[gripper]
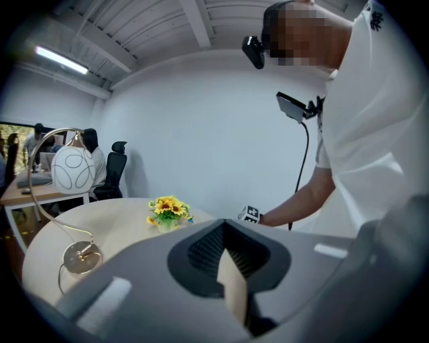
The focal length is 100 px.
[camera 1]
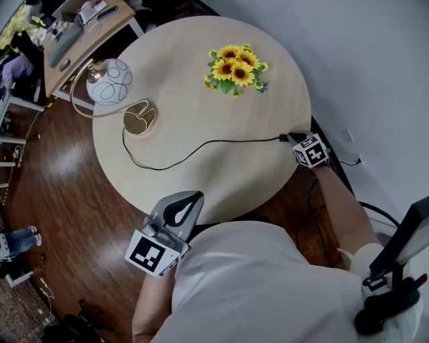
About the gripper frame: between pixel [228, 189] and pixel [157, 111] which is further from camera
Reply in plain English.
That would be pixel [157, 111].
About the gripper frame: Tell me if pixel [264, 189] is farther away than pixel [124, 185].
No
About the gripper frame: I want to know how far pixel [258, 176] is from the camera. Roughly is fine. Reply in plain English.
I'd say 95 centimeters.
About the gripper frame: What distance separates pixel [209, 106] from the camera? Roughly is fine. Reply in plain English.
Its depth is about 102 centimeters.
